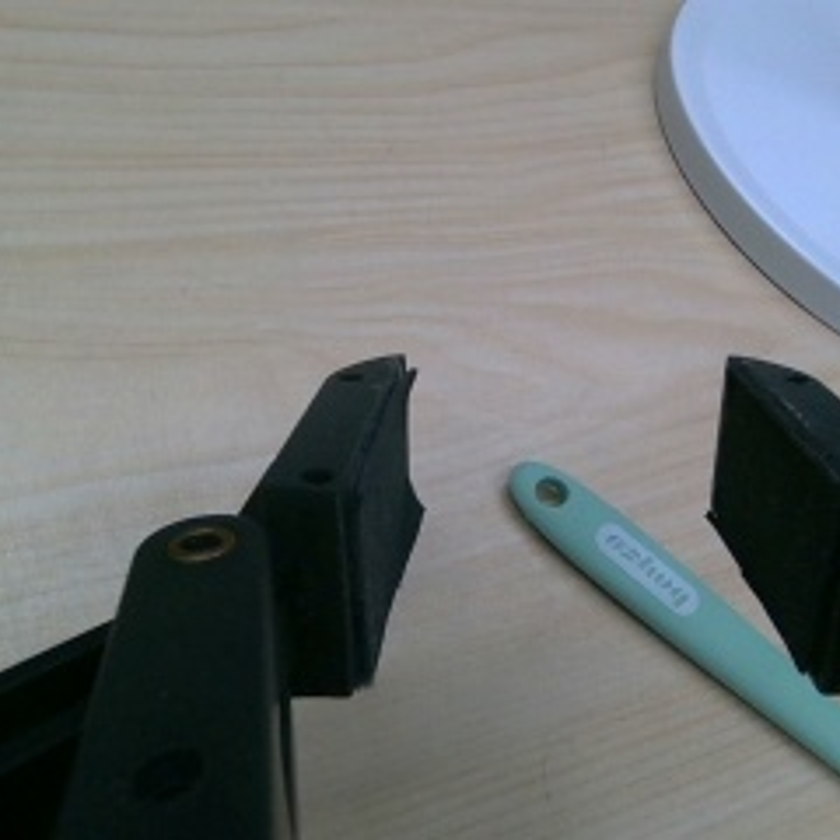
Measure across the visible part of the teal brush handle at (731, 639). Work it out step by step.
Physical size ≈ 1.4 cm
Edges: (706, 671), (748, 620)
Size in pixels = √((748 − 706)² + (671 − 620)²) = 66 px
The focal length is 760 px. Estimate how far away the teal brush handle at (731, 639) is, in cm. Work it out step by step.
Distance = focal length × physical size ÷ size in pixels = 760 × 1.4 ÷ 66 = 16.1 cm
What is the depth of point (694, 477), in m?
0.174
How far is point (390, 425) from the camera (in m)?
0.096
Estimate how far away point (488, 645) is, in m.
0.142
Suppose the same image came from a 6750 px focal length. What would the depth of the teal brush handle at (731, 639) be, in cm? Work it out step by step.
Distance = focal length × physical size ÷ size in pixels = 6750 × 1.4 ÷ 66 = 143.2 cm
